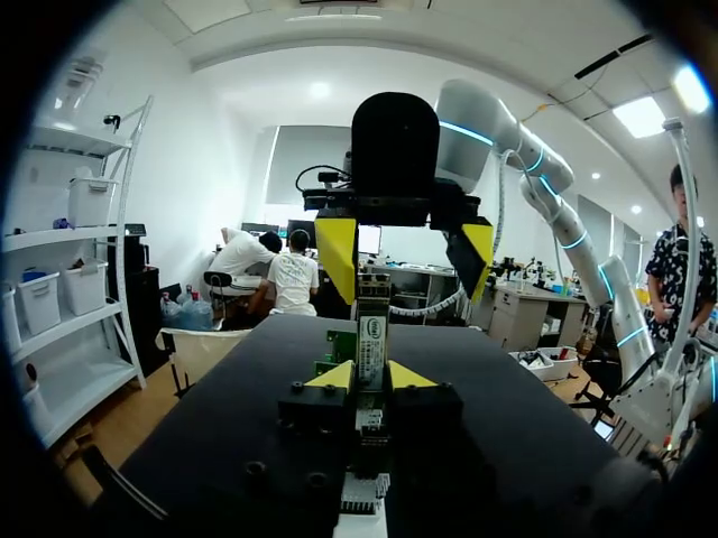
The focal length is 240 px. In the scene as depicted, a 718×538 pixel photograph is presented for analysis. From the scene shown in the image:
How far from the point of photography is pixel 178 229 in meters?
1.776

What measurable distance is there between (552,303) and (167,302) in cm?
355.7

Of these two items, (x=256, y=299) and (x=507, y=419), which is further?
(x=256, y=299)

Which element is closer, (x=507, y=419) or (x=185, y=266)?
(x=507, y=419)

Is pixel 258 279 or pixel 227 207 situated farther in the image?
pixel 227 207

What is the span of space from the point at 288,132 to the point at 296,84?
109.1 cm

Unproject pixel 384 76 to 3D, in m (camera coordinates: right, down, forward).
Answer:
(0.139, -1.904, 1.681)

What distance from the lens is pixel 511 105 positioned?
5.348 ft

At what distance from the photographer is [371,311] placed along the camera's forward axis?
104 millimetres

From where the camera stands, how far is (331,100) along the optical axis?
2170mm

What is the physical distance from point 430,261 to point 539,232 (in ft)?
5.731

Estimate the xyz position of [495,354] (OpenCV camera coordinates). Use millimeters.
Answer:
(337, 217, 544)

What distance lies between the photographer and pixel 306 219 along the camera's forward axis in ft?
9.853

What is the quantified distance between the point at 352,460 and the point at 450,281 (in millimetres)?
2919

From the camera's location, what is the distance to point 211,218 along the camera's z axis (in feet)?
7.576

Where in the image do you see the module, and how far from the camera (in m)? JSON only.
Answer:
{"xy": [371, 336], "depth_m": 0.104}

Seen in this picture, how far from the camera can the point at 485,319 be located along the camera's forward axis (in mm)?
2152

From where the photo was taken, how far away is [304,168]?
9.575 feet
